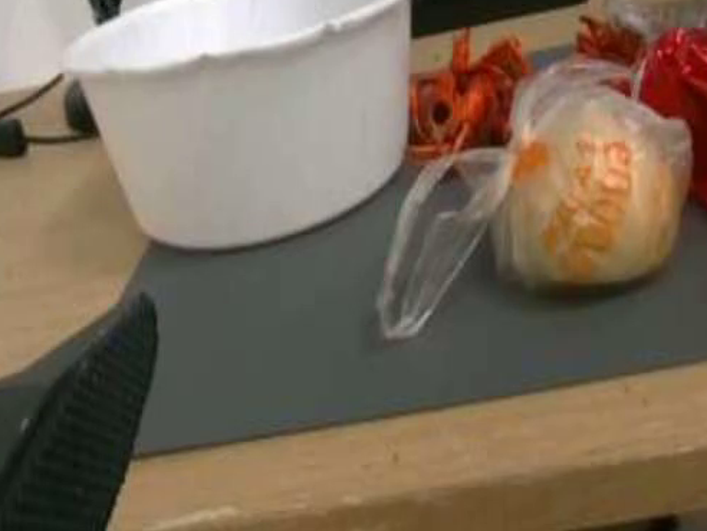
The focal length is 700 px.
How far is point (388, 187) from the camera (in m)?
0.428
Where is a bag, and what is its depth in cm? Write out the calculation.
Pixel: (582, 196)
Endpoints: (397, 222), (690, 146)
Size in pixels = sqrt((690 - 397)**2 + (222 - 146)**2) = 303 px
True size ~ 12.6 cm
Depth = focal length * true size / size in pixels = 700 * 12.6 / 303 = 29.1 cm
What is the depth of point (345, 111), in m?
0.381
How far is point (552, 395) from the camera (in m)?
0.256
